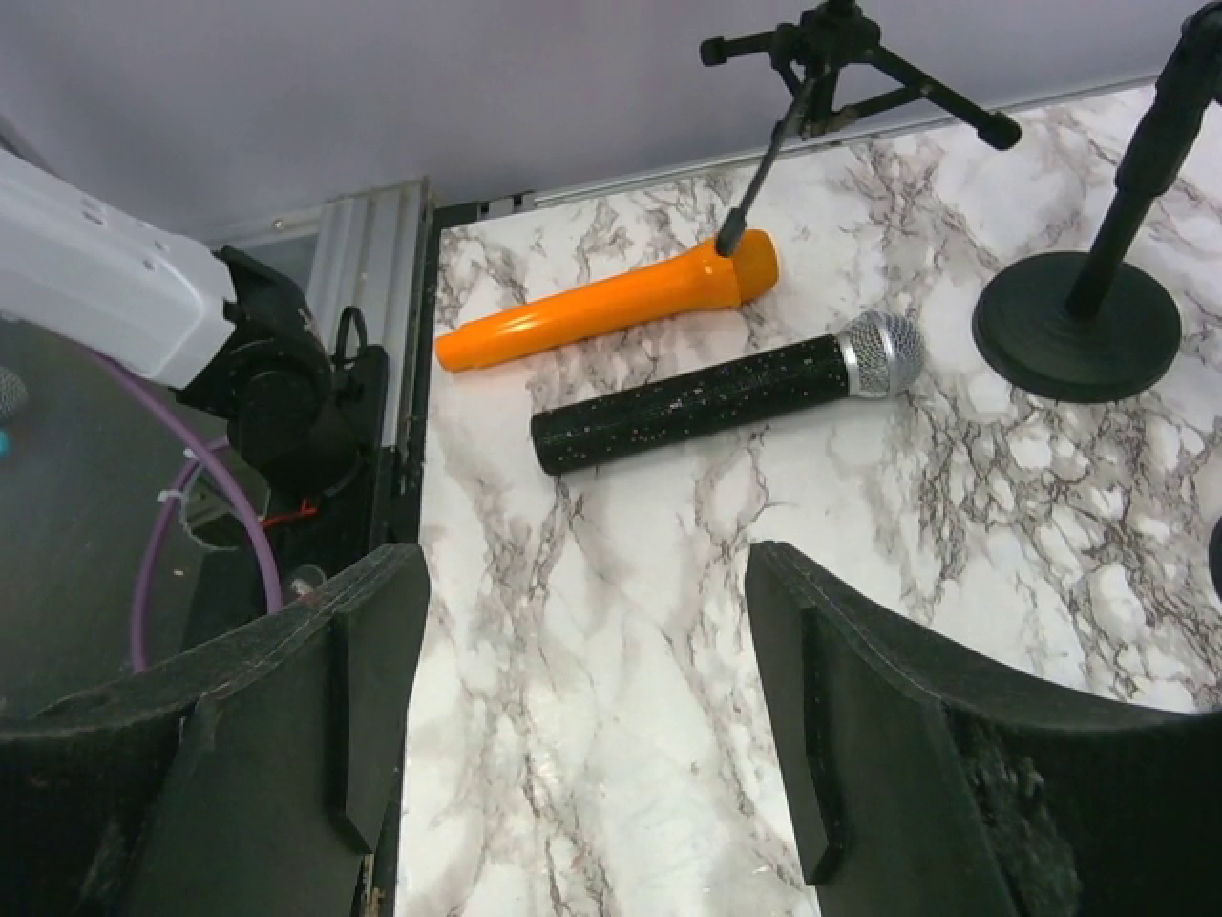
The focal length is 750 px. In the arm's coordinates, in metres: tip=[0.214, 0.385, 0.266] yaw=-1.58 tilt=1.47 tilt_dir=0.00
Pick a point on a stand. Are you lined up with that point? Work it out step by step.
Stand: at (833, 37)
Spot straight below the gripper: (686, 796)
Offset right in the image ≈ 0.106 m
Offset up in the image ≈ 0.306 m
Image right, in the arm's axes = (cos(yaw), sin(yaw)) = (cos(-1.58), sin(-1.58)) = (-0.009, -1.000)
Image up, in the arm's axes = (-sin(yaw), cos(yaw)) = (1.000, -0.009)
Move = offset right · image right + offset up · image up = 0.106 · (-0.009, -1.000) + 0.306 · (1.000, -0.009) = (0.305, -0.109) m
New position = tip + move = (0.214, 0.385) + (0.305, -0.109) = (0.519, 0.276) m
Distance to move = √(0.305² + (-0.109)²) = 0.324 m
Lined up (within 0.02 m)? 0.324 ≥ 0.02, so no
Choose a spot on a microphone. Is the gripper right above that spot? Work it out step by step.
Microphone: at (875, 358)
Spot straight below the gripper: (686, 796)
Offset right in the image ≈ 0.123 m
Offset up in the image ≈ 0.213 m
Image right, in the arm's axes = (cos(yaw), sin(yaw)) = (cos(-1.58), sin(-1.58)) = (-0.009, -1.000)
Image up, in the arm's axes = (-sin(yaw), cos(yaw)) = (1.000, -0.009)
Move = offset right · image right + offset up · image up = 0.123 · (-0.009, -1.000) + 0.213 · (1.000, -0.009) = (0.212, -0.125) m
New position = tip + move = (0.214, 0.385) + (0.212, -0.125) = (0.426, 0.260) m
Distance to move = √(0.212² + (-0.125)²) = 0.246 m
Lined up (within 0.02 m)? 0.246 ≥ 0.02, so no
